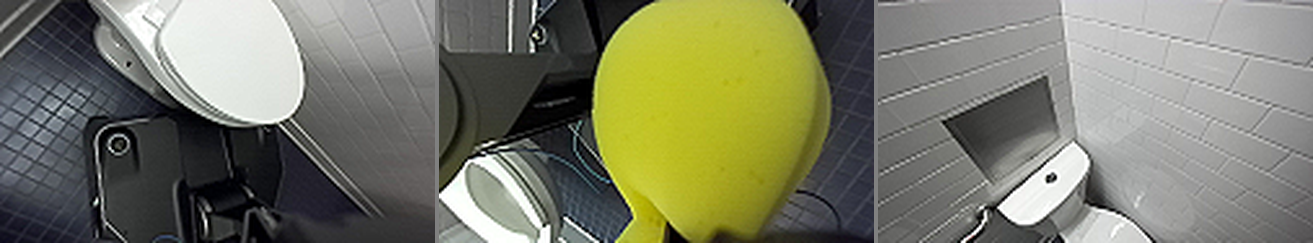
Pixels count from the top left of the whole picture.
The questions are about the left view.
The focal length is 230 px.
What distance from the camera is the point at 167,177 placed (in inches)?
26.45

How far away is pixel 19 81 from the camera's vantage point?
0.730 meters

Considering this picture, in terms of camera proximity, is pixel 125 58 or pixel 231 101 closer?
pixel 231 101

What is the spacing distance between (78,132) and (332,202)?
1609 millimetres

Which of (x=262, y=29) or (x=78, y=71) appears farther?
(x=78, y=71)

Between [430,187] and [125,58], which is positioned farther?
[430,187]

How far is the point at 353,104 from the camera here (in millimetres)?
882

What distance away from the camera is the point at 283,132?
1340mm

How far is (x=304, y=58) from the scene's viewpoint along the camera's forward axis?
803 millimetres

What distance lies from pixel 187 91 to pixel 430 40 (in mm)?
590

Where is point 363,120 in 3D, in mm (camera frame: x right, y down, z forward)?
(600, -32, 927)

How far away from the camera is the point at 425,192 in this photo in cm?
113.0

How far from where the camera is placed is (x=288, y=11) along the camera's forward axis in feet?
2.220

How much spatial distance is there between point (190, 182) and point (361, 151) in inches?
35.26

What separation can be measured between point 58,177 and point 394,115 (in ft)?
3.890

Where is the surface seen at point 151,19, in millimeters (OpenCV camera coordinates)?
(-134, -234, 497)

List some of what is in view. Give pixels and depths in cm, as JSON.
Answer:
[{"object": "dark mosaic floor", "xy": [40, 96], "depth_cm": 75.7}, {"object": "lid", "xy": [231, 60], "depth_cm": 56.8}, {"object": "toilet", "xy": [115, 42], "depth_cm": 84.8}]

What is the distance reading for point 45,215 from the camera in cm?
76.1
